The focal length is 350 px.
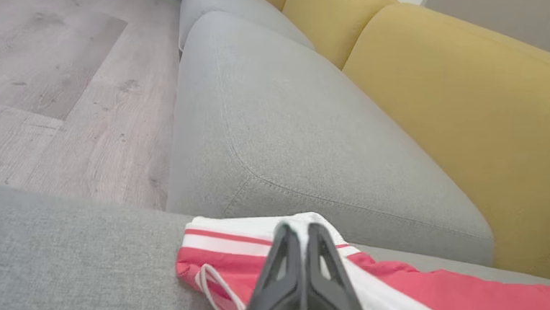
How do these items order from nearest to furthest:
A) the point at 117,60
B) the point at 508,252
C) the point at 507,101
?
1. the point at 508,252
2. the point at 507,101
3. the point at 117,60

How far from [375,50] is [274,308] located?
1369mm

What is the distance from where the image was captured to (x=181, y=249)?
217 millimetres

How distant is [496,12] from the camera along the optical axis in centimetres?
124.7

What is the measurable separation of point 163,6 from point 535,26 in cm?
233.2

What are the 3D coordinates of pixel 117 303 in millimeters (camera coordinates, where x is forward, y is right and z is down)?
(173, -79, 74)

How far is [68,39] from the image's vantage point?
145.9 centimetres

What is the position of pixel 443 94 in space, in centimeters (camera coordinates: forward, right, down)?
(93.5, 45.1, -16.1)

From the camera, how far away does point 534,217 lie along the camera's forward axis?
61.3cm

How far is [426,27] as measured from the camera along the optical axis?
1111 millimetres

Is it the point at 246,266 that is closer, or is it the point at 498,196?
the point at 246,266

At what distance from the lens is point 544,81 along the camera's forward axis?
0.701m

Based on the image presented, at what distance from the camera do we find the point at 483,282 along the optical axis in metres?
0.332

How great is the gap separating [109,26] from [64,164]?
1194 millimetres

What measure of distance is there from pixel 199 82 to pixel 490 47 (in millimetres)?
710

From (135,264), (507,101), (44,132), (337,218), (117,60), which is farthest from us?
(117,60)

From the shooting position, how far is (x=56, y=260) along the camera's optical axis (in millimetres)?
186

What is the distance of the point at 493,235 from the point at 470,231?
5.77 inches

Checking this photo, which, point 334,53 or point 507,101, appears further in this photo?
point 334,53

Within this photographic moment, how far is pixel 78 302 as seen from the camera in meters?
0.166

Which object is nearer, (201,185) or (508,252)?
(201,185)

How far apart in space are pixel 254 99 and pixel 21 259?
475 millimetres

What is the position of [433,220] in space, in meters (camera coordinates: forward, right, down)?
(0.537, 0.255, 0.104)
